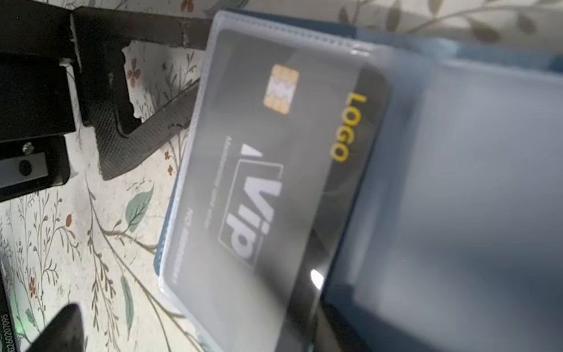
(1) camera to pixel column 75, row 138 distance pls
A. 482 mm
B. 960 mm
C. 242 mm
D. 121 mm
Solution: C. 242 mm
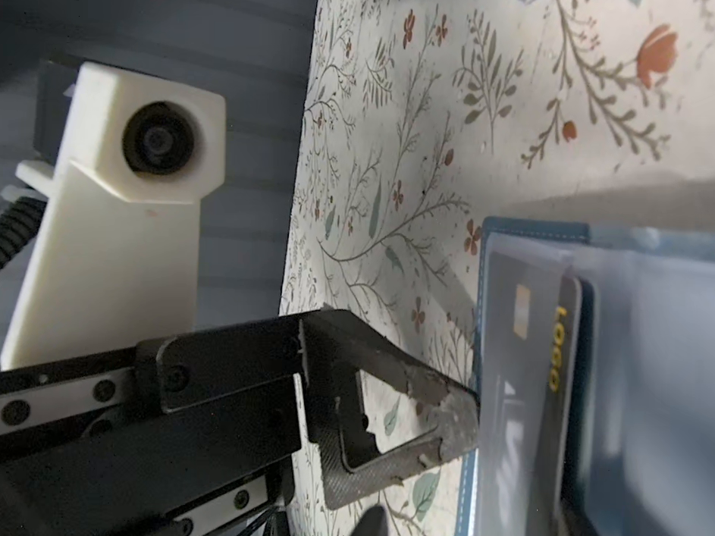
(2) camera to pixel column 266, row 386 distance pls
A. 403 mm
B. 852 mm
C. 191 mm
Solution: C. 191 mm
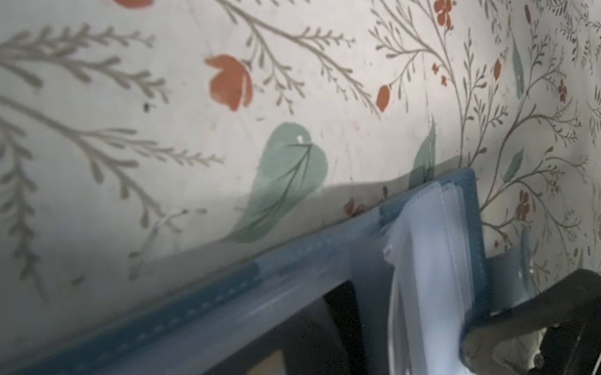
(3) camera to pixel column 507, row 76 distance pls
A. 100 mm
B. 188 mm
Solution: B. 188 mm
